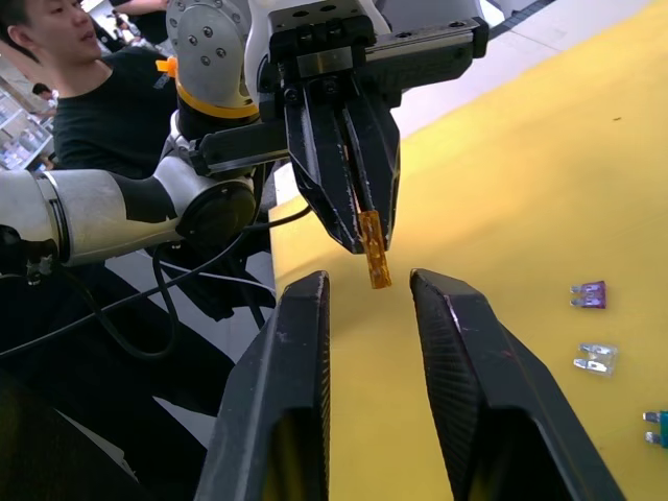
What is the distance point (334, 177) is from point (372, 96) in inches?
1.84

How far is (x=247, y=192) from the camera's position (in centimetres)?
32.0

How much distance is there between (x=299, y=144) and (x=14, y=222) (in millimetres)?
212

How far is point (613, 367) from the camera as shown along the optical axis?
0.218 metres

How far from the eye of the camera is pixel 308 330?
2.72 inches

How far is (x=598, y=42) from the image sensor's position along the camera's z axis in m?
0.434

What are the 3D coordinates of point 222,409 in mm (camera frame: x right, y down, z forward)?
(-16, 24, 60)

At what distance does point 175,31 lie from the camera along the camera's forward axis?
0.733 feet

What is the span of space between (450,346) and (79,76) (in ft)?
3.563

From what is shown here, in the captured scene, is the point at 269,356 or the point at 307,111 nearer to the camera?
the point at 269,356

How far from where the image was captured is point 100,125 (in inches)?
34.83

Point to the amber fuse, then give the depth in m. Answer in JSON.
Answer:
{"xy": [373, 248], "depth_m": 0.101}

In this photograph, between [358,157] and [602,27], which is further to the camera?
[602,27]

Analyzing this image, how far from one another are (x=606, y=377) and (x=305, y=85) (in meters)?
0.216

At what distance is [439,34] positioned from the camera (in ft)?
0.477

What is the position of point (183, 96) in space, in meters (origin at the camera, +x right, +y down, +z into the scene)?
(-0.097, -0.099, 0.259)

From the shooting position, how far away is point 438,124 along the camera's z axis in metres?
0.473
